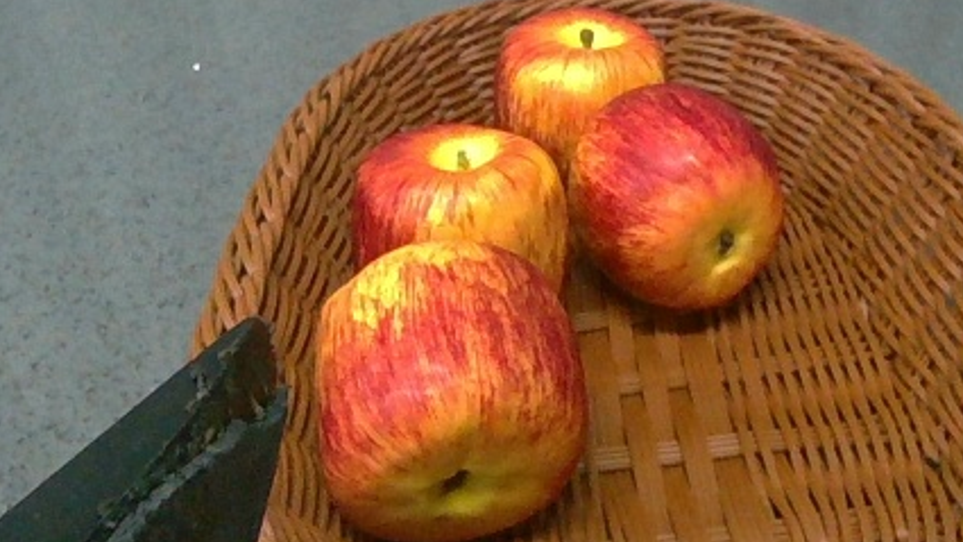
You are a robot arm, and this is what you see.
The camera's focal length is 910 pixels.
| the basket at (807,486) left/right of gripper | right |
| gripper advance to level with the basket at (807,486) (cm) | 9.1 |
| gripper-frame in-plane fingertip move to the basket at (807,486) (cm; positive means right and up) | 6.1, -14.0 |
